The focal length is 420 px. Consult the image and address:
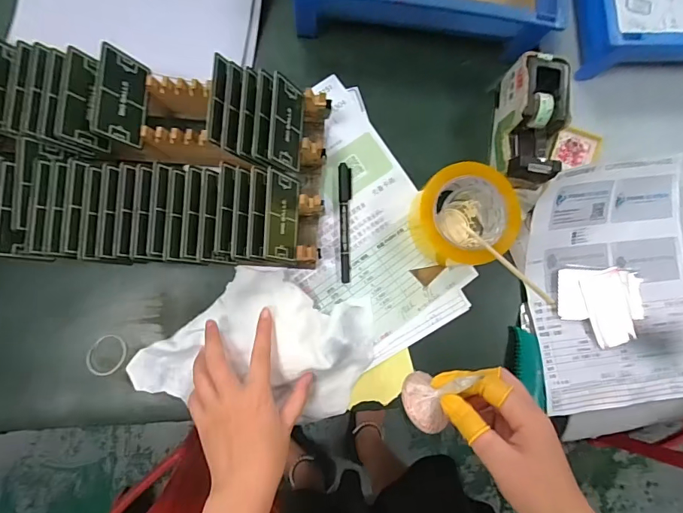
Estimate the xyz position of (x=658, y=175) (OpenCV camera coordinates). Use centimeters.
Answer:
(38.2, -9.7, 51.2)

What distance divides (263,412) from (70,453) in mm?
1048

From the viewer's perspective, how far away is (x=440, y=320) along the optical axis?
494mm

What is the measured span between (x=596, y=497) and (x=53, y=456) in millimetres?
1537

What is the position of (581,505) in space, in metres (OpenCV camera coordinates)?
(0.170, 0.177, 0.302)

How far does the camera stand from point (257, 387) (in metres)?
0.40

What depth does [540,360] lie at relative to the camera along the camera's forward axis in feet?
1.60

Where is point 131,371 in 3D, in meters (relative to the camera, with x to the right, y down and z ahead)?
(-0.222, 0.121, 0.446)

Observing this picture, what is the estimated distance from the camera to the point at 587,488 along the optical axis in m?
1.27

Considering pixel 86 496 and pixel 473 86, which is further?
pixel 86 496

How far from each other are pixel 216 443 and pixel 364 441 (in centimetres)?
76.0

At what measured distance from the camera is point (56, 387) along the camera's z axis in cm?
45.7

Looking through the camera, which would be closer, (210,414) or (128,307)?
(210,414)

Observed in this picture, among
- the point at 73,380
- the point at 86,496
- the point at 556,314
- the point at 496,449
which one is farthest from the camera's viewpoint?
the point at 86,496

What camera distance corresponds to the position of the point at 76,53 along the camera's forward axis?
1.237 feet

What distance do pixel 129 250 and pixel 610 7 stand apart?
1.787ft

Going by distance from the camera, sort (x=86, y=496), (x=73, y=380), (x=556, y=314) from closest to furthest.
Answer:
(x=73, y=380) < (x=556, y=314) < (x=86, y=496)

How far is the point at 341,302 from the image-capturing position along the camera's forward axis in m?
0.48

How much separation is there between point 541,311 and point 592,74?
0.950ft

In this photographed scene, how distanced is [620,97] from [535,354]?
35.5 cm

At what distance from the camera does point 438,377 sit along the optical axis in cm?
36.4

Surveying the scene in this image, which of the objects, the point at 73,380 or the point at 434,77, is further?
the point at 434,77

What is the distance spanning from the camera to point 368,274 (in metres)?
0.49
